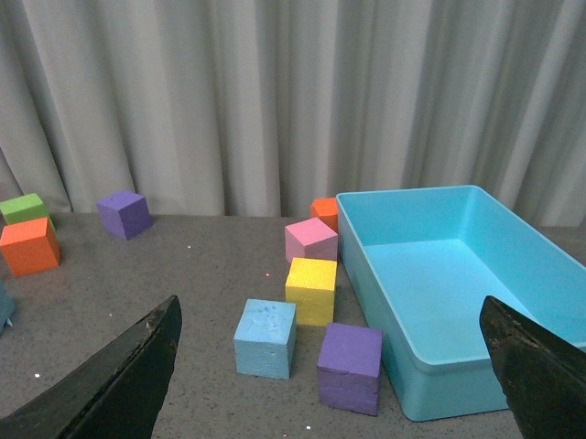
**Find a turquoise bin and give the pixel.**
[403, 366]

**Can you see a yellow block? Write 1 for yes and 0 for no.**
1

